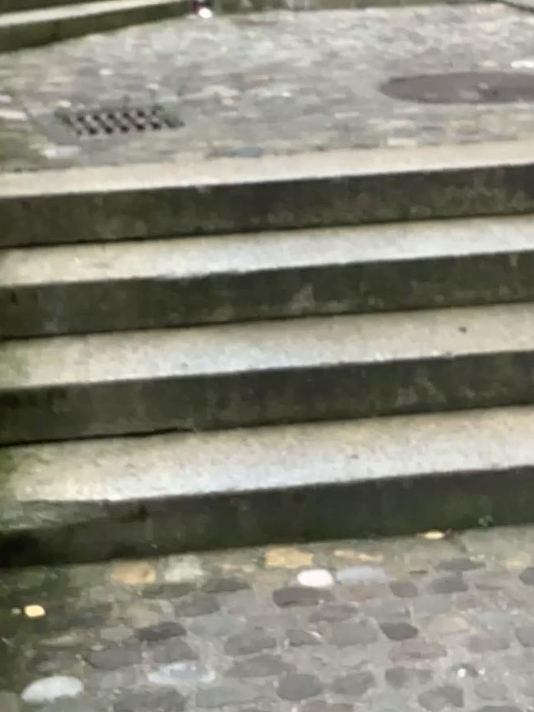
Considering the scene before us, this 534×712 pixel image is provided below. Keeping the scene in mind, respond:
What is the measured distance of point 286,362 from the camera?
124 inches

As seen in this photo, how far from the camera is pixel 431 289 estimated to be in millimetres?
3353

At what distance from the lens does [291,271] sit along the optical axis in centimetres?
337

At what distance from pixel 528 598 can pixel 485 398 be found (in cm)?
61

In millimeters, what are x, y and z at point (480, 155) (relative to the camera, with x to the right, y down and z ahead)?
(613, -575, 3709)

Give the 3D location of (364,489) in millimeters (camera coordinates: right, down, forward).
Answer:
(215, 290, 2903)

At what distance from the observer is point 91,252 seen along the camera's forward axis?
3.38 meters

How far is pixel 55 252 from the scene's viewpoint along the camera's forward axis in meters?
3.38

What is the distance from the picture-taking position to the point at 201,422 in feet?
9.93

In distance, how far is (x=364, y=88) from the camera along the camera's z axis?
14.6 ft

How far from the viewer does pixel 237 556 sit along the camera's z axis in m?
2.80

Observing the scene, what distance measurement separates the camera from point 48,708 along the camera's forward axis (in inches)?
91.0

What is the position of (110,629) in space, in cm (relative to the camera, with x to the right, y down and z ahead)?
(-30, 52, 255)
